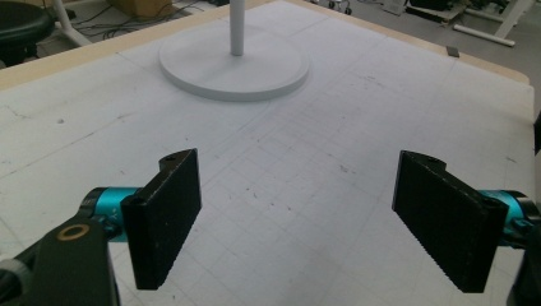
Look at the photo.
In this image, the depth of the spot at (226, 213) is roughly 220 millimetres.
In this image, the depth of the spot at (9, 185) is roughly 218 millimetres.
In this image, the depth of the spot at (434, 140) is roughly 316 millimetres.
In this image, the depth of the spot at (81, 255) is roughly 54 millimetres.
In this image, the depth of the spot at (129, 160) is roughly 248 millimetres.
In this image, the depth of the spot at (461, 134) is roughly 331 millimetres.
